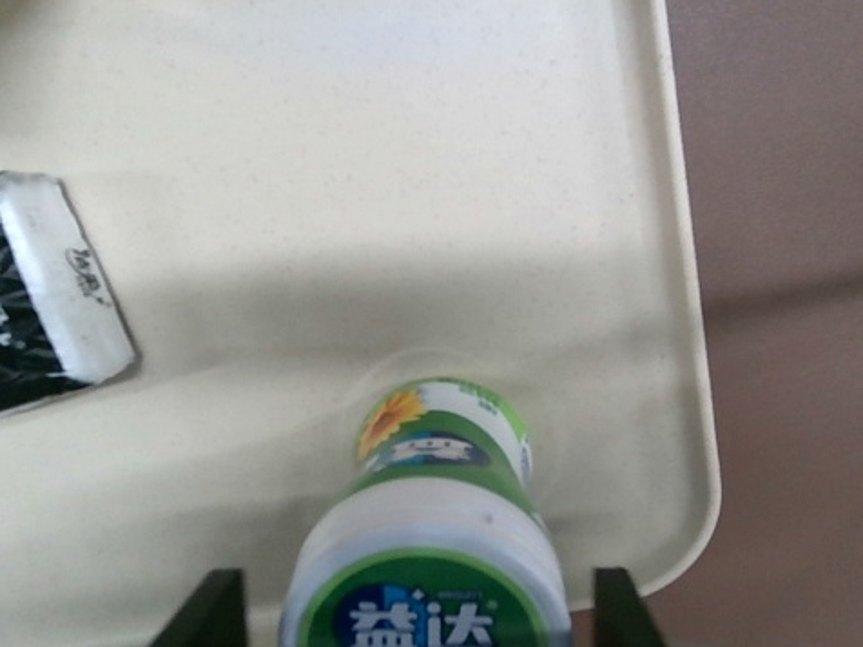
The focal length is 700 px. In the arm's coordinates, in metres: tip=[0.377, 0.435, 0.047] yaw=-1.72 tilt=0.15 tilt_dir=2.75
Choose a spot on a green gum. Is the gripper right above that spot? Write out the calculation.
Green gum: pixel (425, 608)
Going straight down, the gripper lands at: (424, 585)
Gap right in the image ≈ 0.004 m
Gap up in the image ≈ 0.017 m, after correcting for the viewing angle (in raw pixels, the point is below the landing spot)
Image right, in the arm's axes = (cos(yaw), sin(yaw)) = (cos(-1.72), sin(-1.72)) = (-0.149, -0.989)
Image up, in the arm's axes = (-sin(yaw), cos(yaw)) = (0.989, -0.149)
Move = gap right × image right + gap up × image up = 0.004 × (-0.149, -0.989) + 0.017 × (0.989, -0.149) = (0.016, -0.006) m
Goal = tip + move = (0.377, 0.435) + (0.016, -0.006) = (0.393, 0.429) m
Distance to move = √(0.016² + (-0.006)²) = 0.017 m
Lined up (within 0.02 m)? 0.017 < 0.02, so yes
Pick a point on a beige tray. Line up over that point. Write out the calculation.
Beige tray: pixel (425, 182)
Going straight down, the gripper lands at: (424, 585)
Gap right in the image ≈ -0.002 m
Gap up in the image ≈ 0.085 m
Image right, in the arm's axes = (cos(yaw), sin(yaw)) = (cos(-1.72), sin(-1.72)) = (-0.149, -0.989)
Image up, in the arm's axes = (-sin(yaw), cos(yaw)) = (0.989, -0.149)
Move = gap right × image right + gap up × image up = -0.002 × (-0.149, -0.989) + 0.085 × (0.989, -0.149) = (0.084, -0.011) m
Goal = tip + move = (0.377, 0.435) + (0.084, -0.011) = (0.461, 0.424) m
Distance to move = √(0.084² + (-0.011)²) = 0.085 m
Lined up before moving (within 0.02 m)? 0.085 ≥ 0.02, so no
